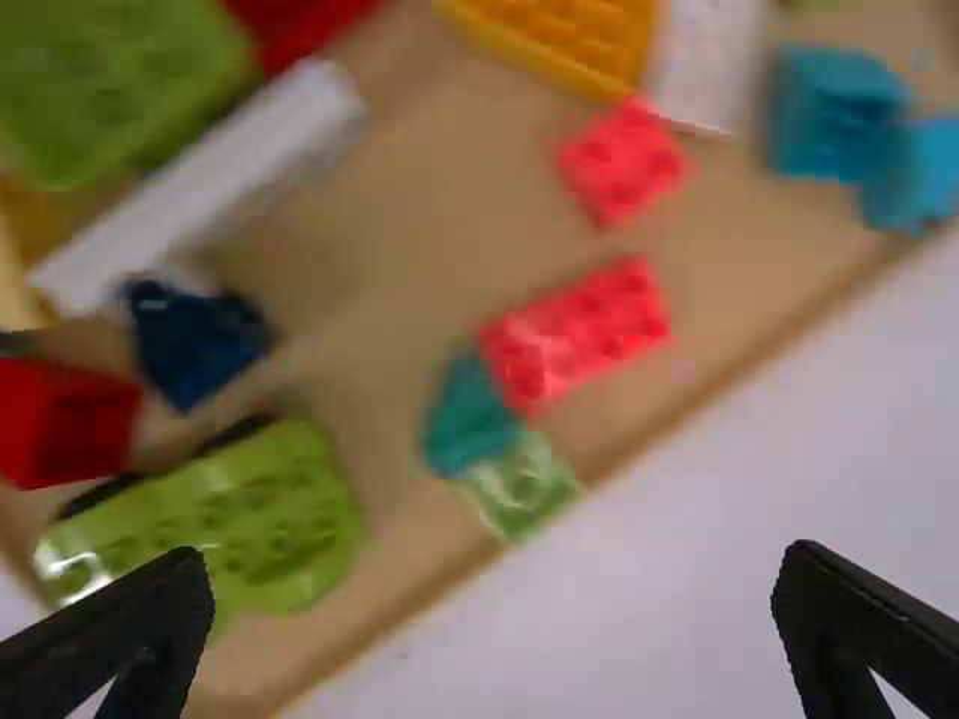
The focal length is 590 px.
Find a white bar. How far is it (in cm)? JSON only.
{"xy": [210, 179], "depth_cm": 15.8}
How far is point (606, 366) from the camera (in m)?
0.204
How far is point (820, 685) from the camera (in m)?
0.083
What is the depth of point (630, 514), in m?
0.226
